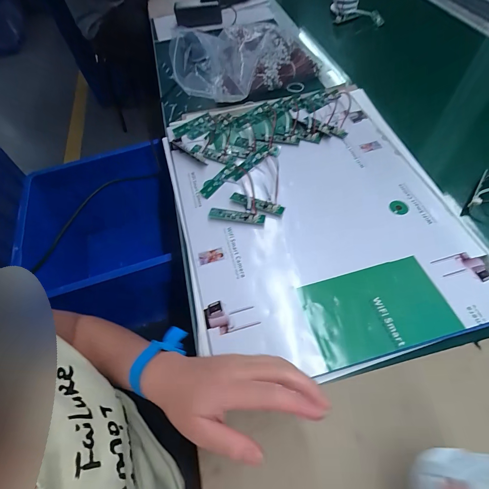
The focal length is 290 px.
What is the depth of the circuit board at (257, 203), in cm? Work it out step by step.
Edges: (230, 197), (283, 213)
Real size ≈ 8.3 cm
Apparent size = √((283 - 230)² + (213 - 197)²) = 55 px
Distance from the camera = focal length × real size / apparent size = 290 × 8.3 / 55 = 43.8 cm
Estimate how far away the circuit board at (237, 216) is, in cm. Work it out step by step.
Edges: (209, 213), (264, 219)
Real size ≈ 8.2 cm
Apparent size = √((264 - 209)² + (219 - 213)²) = 55 px
Distance from the camera = focal length × real size / apparent size = 290 × 8.2 / 55 = 43.2 cm
